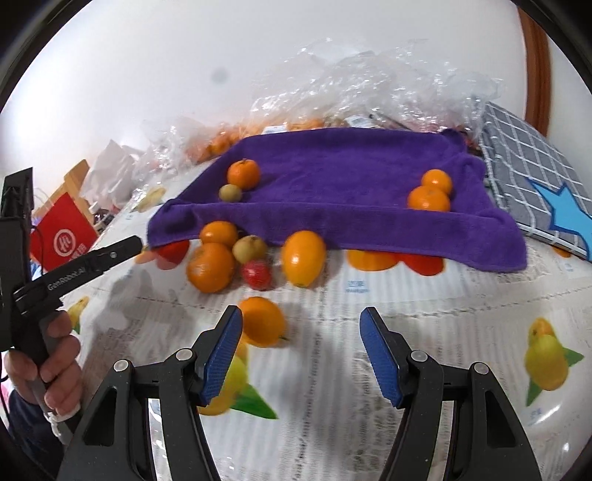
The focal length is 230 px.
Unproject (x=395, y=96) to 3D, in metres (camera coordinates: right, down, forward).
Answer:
(0.170, -0.276, 0.310)

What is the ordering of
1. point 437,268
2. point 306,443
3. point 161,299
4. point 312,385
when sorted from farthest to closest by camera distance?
point 161,299 > point 437,268 > point 312,385 > point 306,443

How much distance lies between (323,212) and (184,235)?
0.530 feet

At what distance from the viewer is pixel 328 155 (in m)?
0.313

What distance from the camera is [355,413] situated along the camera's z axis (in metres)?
0.099

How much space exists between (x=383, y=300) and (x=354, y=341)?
37 millimetres

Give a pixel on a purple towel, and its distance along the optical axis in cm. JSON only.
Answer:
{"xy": [352, 177], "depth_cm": 25.7}

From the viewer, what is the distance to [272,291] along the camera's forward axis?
0.556ft

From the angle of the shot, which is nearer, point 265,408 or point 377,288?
point 265,408

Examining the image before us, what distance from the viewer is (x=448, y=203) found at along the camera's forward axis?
0.542ft

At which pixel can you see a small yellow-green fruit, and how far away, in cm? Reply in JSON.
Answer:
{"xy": [229, 192], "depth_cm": 24.6}

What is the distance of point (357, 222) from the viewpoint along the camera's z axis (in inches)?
6.62

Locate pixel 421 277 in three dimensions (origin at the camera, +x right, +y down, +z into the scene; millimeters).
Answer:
(92, 20, 154)

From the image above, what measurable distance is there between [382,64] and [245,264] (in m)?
0.408

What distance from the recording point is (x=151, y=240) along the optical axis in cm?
23.5

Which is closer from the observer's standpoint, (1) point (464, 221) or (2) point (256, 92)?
(1) point (464, 221)

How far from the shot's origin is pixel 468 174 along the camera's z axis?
18.5 cm

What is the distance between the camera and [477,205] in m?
0.159

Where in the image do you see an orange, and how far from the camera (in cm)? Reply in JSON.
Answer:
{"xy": [243, 172], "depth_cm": 25.4}

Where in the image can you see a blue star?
(535, 184)

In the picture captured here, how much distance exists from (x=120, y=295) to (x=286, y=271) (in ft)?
0.638
